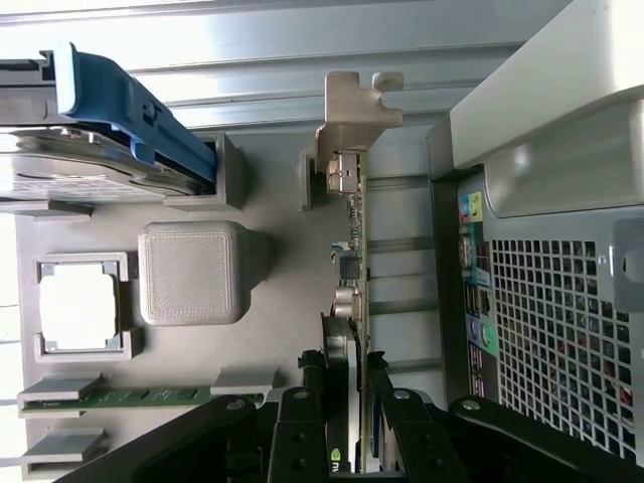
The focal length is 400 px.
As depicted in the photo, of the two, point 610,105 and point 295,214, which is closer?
point 610,105

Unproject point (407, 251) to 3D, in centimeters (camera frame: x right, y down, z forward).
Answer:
(5.5, 0.3, 25.4)

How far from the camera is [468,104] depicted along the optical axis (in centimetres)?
17.6

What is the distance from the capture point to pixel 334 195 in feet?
0.810

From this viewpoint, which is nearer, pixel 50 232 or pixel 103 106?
pixel 103 106

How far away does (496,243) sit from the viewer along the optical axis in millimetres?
192

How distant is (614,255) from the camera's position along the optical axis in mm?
109

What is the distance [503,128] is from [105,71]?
13.1 cm

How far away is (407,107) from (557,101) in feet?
0.486

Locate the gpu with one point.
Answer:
(354, 253)

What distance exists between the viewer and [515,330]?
0.588 ft

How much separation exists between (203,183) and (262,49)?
10.8 centimetres

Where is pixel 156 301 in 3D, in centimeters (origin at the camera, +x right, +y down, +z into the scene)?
(-4.5, 1.5, 10.8)

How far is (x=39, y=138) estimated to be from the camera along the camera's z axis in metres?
0.102

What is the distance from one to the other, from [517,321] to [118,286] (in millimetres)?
218

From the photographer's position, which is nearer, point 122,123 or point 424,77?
point 122,123

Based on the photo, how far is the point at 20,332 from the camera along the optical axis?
0.810 feet

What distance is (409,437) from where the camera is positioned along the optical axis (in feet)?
0.282
